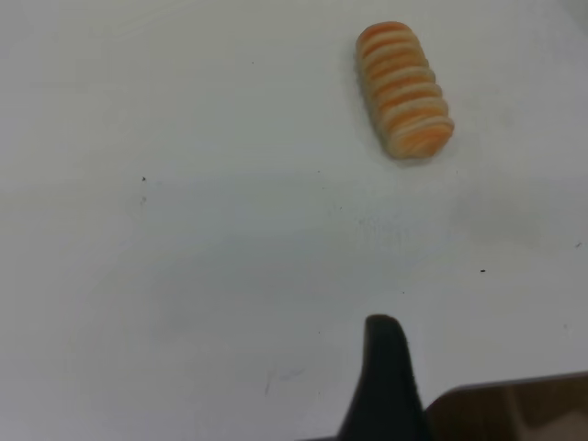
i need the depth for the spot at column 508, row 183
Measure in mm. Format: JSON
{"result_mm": 500}

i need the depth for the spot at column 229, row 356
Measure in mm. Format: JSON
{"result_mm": 421}

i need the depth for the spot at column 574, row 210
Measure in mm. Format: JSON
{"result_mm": 489}

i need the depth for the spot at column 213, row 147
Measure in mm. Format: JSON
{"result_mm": 508}

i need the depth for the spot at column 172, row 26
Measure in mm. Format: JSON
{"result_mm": 572}

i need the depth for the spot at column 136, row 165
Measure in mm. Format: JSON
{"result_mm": 496}

